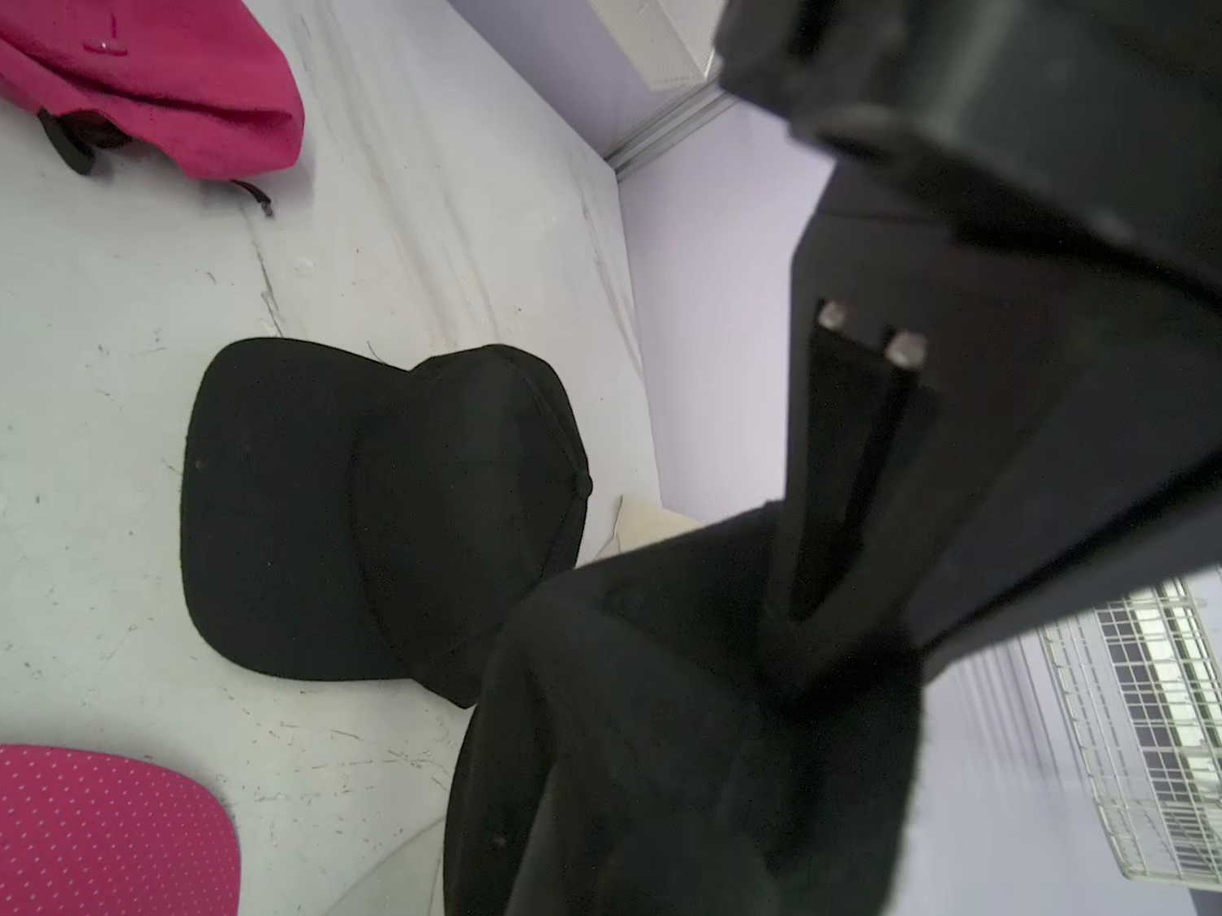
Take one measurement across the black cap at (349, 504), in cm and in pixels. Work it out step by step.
Real size ≈ 20.1 cm
Opposite edges: (182, 477), (579, 541)
Size in pixels = √((579 - 182)² + (541 - 477)²) = 402 px
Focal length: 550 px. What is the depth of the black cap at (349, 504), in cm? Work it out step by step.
Distance from the camera = focal length × real size / size in pixels = 550 × 20.1 / 402 = 27.5 cm
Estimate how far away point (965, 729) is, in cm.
46.4
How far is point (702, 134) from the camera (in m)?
0.73
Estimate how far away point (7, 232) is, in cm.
23.7
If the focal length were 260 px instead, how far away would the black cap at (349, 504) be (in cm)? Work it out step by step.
Distance from the camera = focal length × real size / size in pixels = 260 × 20.1 / 402 = 13.0 cm
